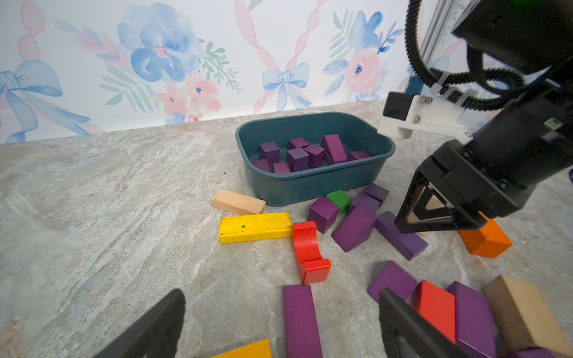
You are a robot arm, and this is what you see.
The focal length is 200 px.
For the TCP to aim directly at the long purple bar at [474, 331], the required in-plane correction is 6.7 inches right and 4.1 inches down.
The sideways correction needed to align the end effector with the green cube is 3.2 inches right.
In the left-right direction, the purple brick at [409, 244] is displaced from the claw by 5.9 inches right.
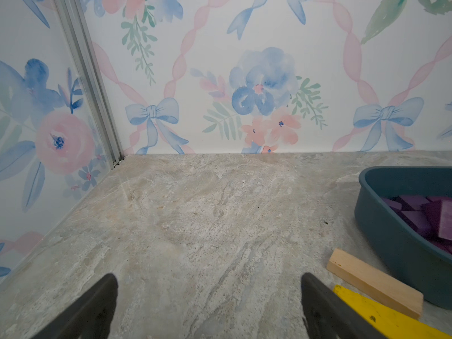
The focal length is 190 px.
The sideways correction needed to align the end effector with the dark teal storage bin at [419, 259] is 7.5 inches right.
